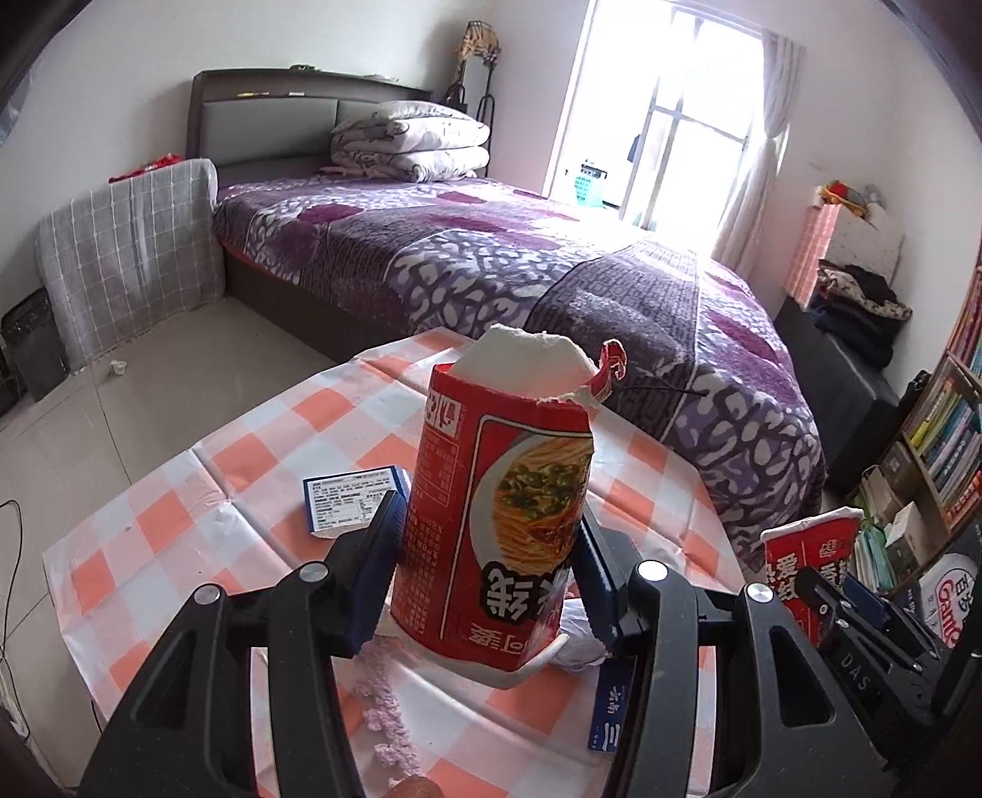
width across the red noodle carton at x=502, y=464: 4.3cm.
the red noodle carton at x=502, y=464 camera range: 8.4cm.
